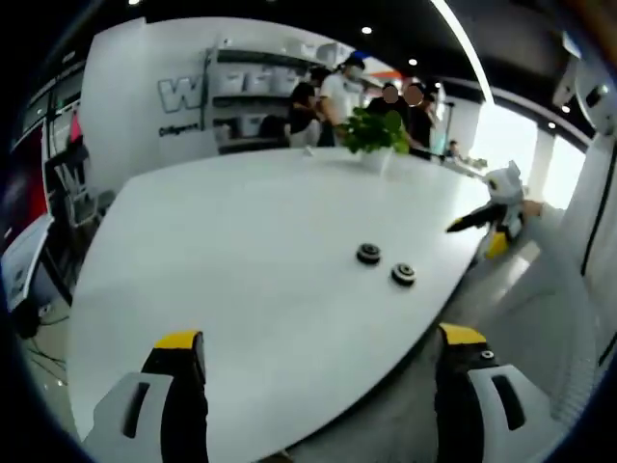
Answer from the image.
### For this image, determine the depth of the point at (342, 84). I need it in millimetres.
1435 millimetres

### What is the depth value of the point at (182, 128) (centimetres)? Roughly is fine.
184 centimetres

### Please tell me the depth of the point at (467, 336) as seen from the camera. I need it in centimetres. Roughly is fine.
7 centimetres

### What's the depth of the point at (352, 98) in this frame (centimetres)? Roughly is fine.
153 centimetres

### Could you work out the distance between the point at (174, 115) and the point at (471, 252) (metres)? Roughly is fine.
2.85 metres

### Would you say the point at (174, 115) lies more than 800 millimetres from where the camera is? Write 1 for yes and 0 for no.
1

